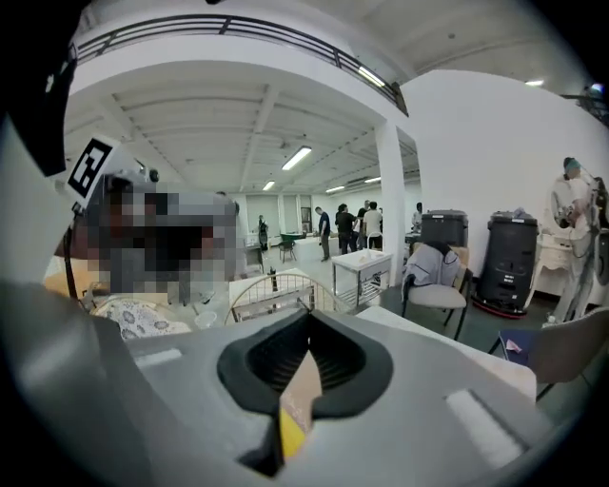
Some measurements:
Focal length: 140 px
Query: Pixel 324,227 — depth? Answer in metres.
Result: 4.10 meters
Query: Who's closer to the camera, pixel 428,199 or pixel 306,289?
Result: pixel 306,289
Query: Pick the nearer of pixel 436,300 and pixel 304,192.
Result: pixel 436,300
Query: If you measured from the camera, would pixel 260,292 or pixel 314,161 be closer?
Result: pixel 260,292
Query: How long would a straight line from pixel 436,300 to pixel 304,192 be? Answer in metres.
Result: 5.08 meters
